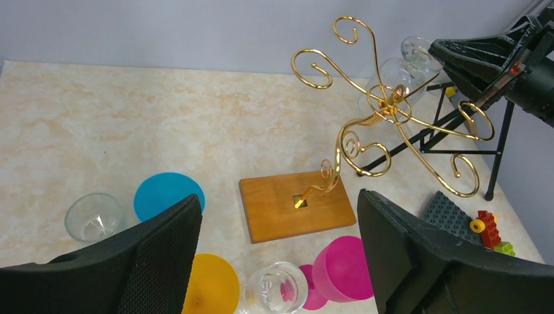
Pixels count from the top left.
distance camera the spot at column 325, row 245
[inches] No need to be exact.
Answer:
23 inches
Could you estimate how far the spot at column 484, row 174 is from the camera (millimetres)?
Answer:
817 millimetres
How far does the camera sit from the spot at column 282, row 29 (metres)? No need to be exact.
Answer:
0.69 metres
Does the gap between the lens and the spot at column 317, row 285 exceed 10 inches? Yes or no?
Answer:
yes
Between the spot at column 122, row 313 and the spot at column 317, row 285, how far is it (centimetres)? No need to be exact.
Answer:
41 centimetres
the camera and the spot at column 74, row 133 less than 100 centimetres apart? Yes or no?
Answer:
yes
